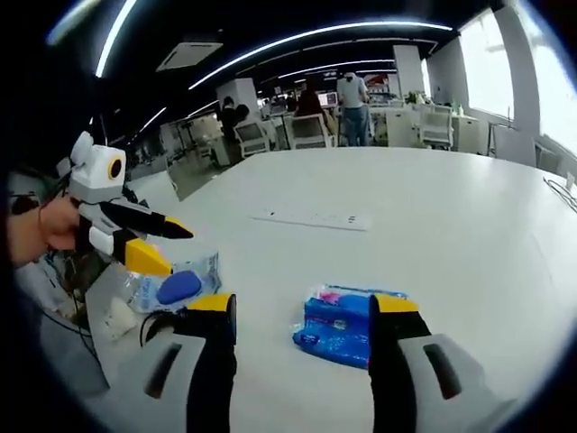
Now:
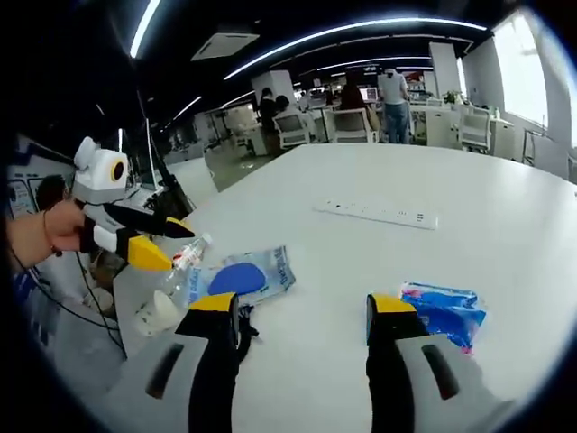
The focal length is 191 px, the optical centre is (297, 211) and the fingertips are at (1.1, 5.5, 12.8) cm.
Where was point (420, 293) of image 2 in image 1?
[338, 296]
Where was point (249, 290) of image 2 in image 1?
[188, 295]
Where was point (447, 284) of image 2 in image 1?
[372, 286]
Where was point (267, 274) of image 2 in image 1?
[202, 280]
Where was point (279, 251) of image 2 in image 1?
[212, 258]
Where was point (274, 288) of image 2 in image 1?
[206, 292]
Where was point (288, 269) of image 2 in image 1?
[216, 274]
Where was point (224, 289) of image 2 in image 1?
[169, 294]
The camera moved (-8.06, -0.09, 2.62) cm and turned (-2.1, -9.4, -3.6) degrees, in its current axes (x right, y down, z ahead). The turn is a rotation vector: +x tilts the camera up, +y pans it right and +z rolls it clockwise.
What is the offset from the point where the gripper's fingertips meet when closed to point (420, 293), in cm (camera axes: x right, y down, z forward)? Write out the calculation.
Match in image 1: (338, 296)
Lens distortion: too large to triangulate
Depth by eye ~ 20.5 cm
Right of the camera ~ 17.0 cm
Down from the camera ~ 11.4 cm
From the fingertips = (right, down, depth) - fingertips = (17.0, 11.4, 20.5) - (1.1, 5.5, 12.8) = (15.9, 5.9, 7.7) cm
Between the fingers? no
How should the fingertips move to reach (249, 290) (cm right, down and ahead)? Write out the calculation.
Match in image 1: (188, 295)
Lens distortion: too large to triangulate
Depth by eye ~ 29.0 cm
Right of the camera ~ -8.1 cm
Down from the camera ~ 13.3 cm
From the fingertips = (right, down, depth) - fingertips = (-8.1, 13.3, 29.0) - (1.1, 5.5, 12.8) = (-9.2, 7.8, 16.2) cm
Between the fingers? no
